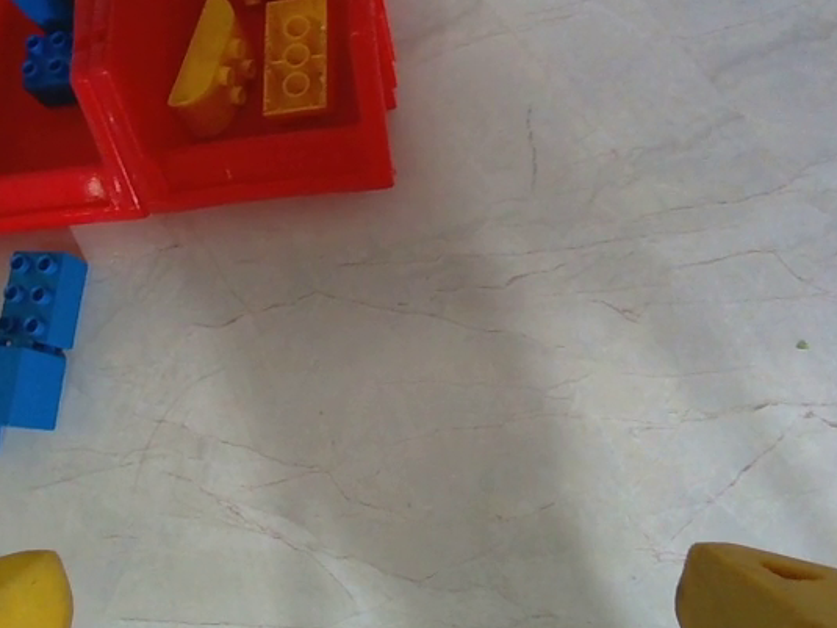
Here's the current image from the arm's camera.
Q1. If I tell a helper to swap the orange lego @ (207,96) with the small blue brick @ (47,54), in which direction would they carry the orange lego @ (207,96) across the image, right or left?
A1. left

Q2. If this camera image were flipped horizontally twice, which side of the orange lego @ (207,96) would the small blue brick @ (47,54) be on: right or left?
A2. left

